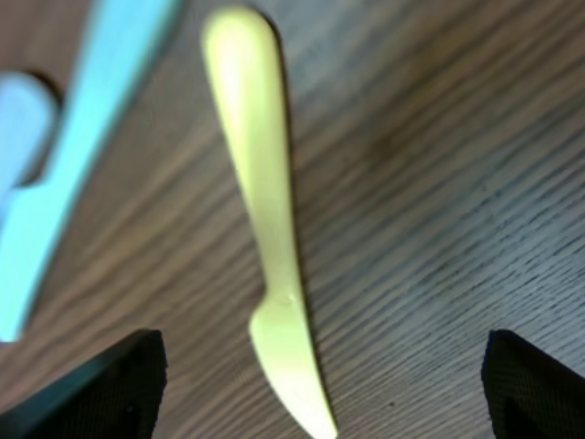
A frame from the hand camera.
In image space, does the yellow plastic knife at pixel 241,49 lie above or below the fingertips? above
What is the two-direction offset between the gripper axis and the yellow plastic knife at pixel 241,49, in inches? 0.9 to the left; 2.2 up
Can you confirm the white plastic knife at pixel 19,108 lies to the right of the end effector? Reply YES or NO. NO
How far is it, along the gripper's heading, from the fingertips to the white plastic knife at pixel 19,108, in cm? 7.5
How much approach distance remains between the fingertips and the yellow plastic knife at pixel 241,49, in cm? 6.4
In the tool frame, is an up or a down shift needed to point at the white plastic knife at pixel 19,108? up
